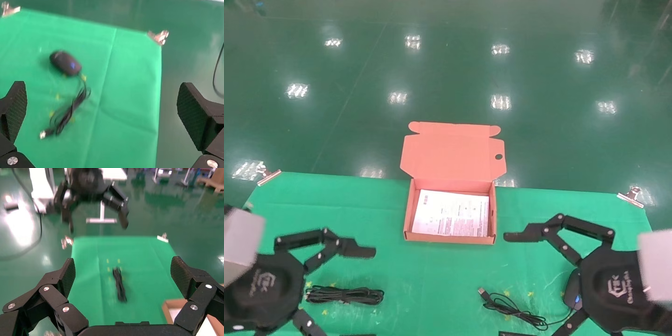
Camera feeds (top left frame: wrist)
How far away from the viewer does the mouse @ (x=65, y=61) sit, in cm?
about 66.3 cm
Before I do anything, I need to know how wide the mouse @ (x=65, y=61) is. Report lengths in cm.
about 5.1 cm
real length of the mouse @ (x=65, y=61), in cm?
about 9.4 cm
